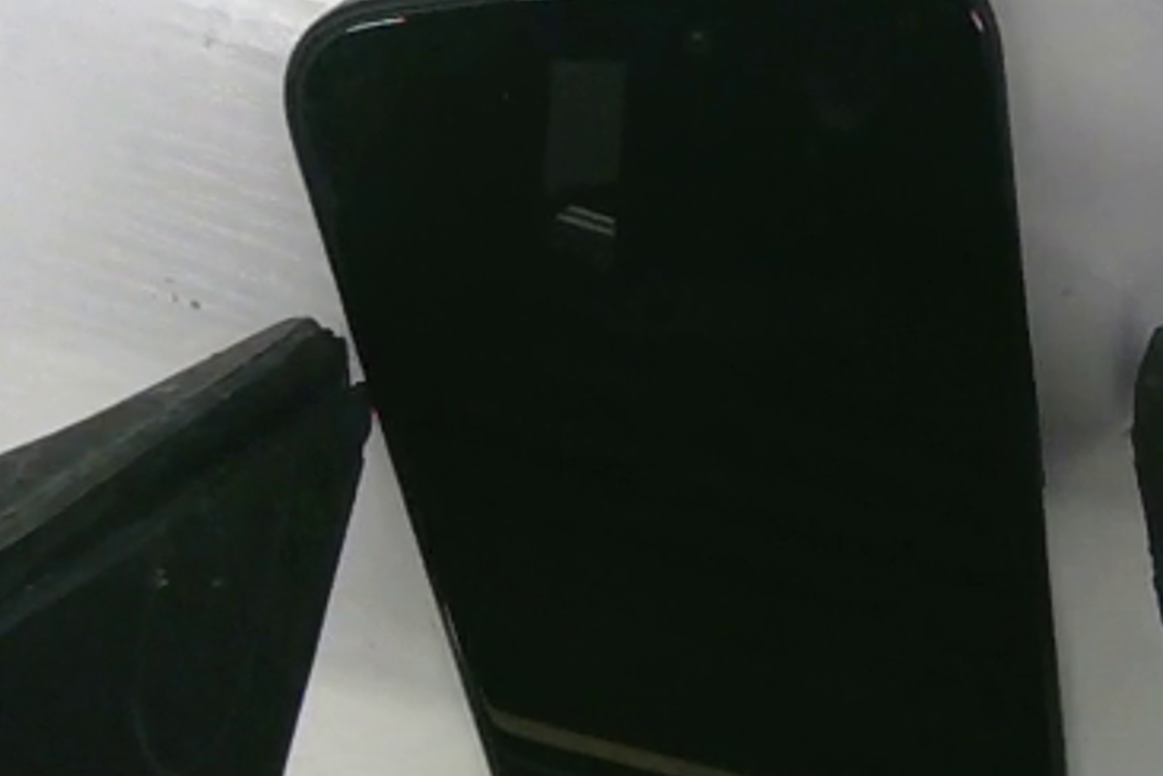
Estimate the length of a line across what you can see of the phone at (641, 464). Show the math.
True size ≈ 7.3 cm
Endpoints: (403, 489), (1038, 425)
Apparent size = √((1038 - 403)² + (489 - 425)²) = 638 px
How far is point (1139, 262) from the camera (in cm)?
14.6
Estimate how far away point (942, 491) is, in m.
0.153
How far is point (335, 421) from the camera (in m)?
0.141
